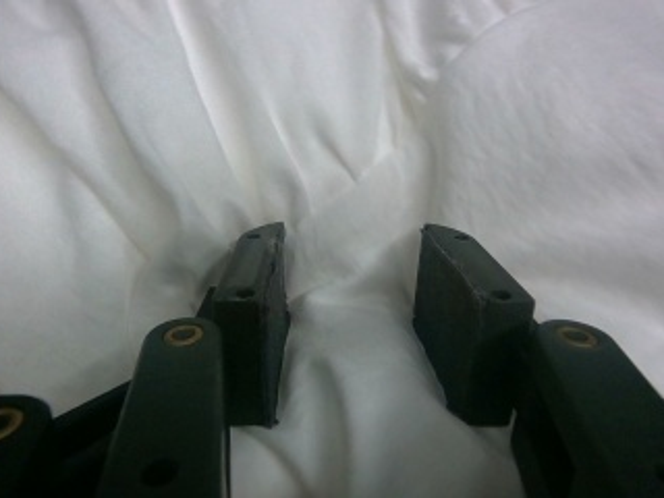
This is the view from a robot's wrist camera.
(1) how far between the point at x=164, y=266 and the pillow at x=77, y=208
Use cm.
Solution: 2.7
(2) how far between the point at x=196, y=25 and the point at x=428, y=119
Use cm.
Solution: 8.0
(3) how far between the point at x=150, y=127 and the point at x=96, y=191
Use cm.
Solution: 2.2
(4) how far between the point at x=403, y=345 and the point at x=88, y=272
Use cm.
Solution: 7.3
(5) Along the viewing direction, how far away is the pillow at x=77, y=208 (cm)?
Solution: 10.6
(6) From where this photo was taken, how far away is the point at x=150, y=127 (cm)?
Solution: 11.7
